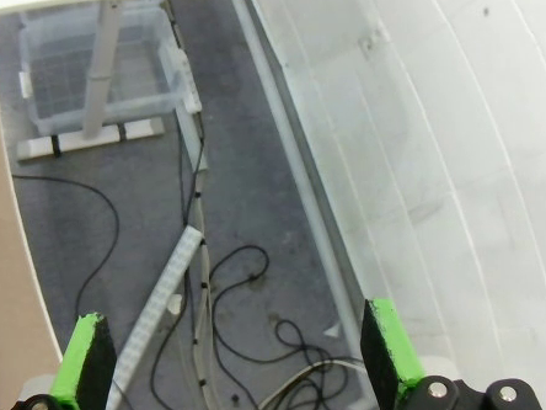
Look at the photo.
**Which is nearer in depth, pixel <469, 302> or pixel <374, 187>?**
pixel <469, 302>

**Looking at this photo, is pixel <289, 83> or pixel <78, 17> farther from where the picture was taken?**
pixel <289, 83>

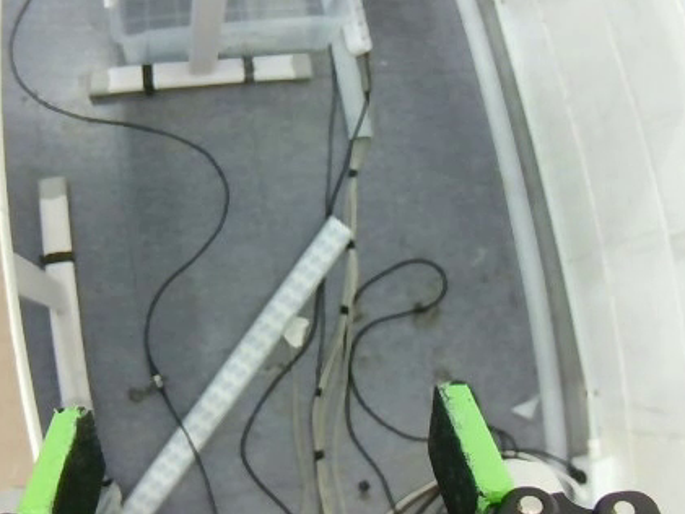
**Which is nearer in depth, pixel <108, 265> or pixel <36, 285>?**
pixel <36, 285>

